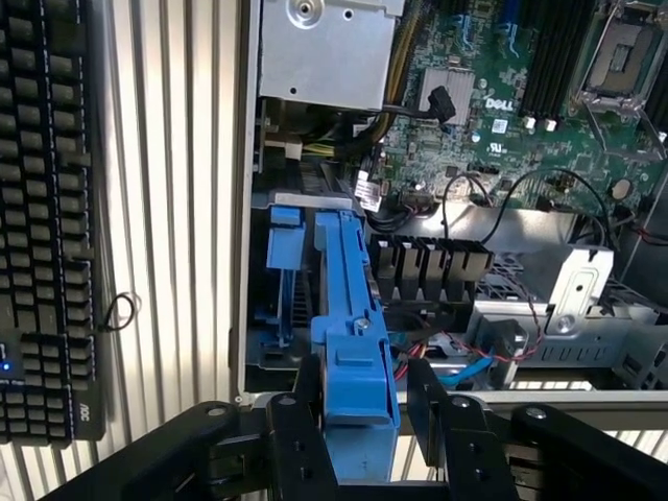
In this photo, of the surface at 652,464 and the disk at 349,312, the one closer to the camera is the surface at 652,464.
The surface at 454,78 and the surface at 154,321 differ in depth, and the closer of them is the surface at 454,78.
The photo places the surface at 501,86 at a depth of thirty-six centimetres.
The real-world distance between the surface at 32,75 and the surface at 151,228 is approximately fifteen centimetres.
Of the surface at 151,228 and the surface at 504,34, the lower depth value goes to the surface at 504,34.
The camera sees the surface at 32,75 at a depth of thirty centimetres.
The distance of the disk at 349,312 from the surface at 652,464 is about nine centimetres.
